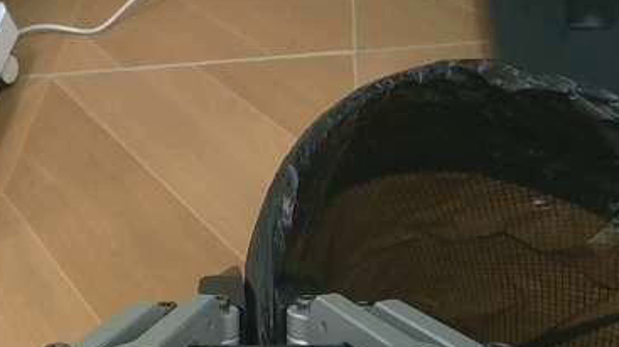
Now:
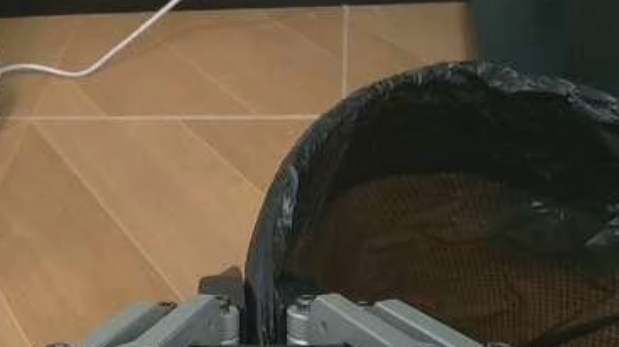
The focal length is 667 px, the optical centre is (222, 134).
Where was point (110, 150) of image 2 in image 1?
[130, 99]
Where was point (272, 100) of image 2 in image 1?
[284, 40]
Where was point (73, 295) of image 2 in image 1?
[105, 233]
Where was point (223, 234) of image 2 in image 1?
[245, 168]
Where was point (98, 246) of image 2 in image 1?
[126, 187]
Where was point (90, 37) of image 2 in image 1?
out of view
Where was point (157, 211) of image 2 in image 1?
[180, 151]
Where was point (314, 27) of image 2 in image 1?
out of view
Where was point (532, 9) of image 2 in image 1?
out of view
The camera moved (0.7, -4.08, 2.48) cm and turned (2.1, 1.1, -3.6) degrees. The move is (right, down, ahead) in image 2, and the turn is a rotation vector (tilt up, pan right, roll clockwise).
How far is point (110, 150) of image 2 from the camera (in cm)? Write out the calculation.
In image 1: (130, 99)
Lens distortion: small
With the camera's turn undone = (130, 99) rotated by (-2.1, -1.1, 3.6) degrees = (119, 117)
Shift in y = 117 - 150 = -33 px
Pixels from centre = 117 - 134 = -17 px
Depth = (focal length · move down - pixels from centre · move ahead) / shift = (667 · (-4.08) - (-17) · 2.48) / (-33) = (-2721.36 - (-42.16)) / (-33) = -2679.2 / (-33) = 81.2 cm
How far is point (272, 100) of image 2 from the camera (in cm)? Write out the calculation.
In image 1: (284, 40)
Lens distortion: small
With the camera's turn undone = (284, 40) rotated by (-2.1, -1.1, 3.6) degrees = (276, 69)
Shift in y = 69 - 100 = -31 px
Pixels from centre = 69 - 134 = -65 px
Depth = (focal length · move down - pixels from centre · move ahead) / shift = (667 · (-4.08) - (-65) · 2.48) / (-31) = (-2721.36 - (-161.2)) / (-31) = -2560.16 / (-31) = 82.6 cm
